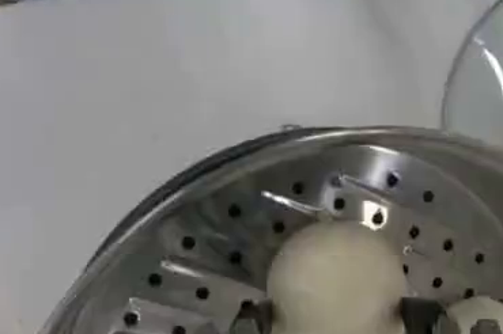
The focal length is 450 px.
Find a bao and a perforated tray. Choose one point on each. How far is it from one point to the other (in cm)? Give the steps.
Bao: at (337, 287), depth ~ 19.0 cm
Perforated tray: at (174, 317), depth ~ 22.8 cm
Offset across the image ~ 8.6 cm
Depth offset = 22.8 - 19.0 = 3.8 cm
Distance = sqrt(offset across the image**2 + depth offset**2) = sqrt(8.6**2 + 3.8**2) = 9.4 cm
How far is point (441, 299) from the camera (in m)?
0.272
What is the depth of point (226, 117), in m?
0.366
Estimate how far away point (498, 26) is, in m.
0.421
